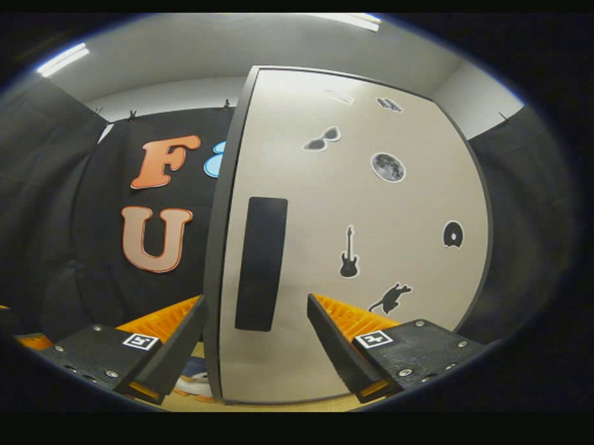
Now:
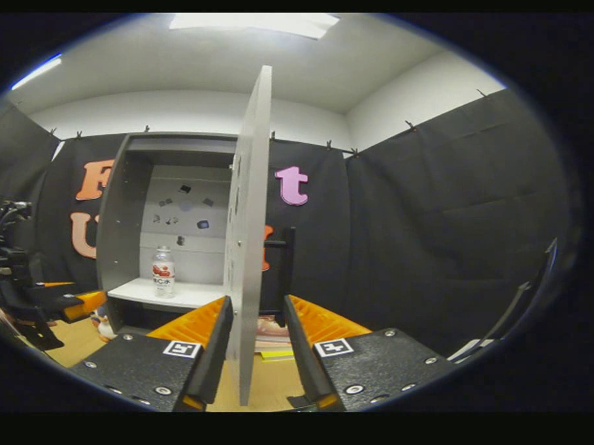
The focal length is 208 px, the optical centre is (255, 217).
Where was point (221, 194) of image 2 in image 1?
hidden
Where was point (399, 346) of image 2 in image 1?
on the gripper
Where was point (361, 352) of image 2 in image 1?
on the gripper
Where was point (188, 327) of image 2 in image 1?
on the gripper
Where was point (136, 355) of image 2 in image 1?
on the gripper
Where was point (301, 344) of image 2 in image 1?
on the gripper
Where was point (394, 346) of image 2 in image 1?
on the gripper
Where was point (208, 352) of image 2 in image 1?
on the gripper
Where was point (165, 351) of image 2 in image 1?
on the gripper
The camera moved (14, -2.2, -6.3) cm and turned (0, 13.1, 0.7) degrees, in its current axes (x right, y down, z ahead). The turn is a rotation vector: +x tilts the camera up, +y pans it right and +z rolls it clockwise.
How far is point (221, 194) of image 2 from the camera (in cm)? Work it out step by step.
In image 1: hidden, so can't triangulate
Depth by eye ≈ 85.0 cm
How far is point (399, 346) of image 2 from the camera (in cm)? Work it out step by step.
In image 1: it moves with the camera, so can't triangulate
Depth by eye ≈ 5.1 cm
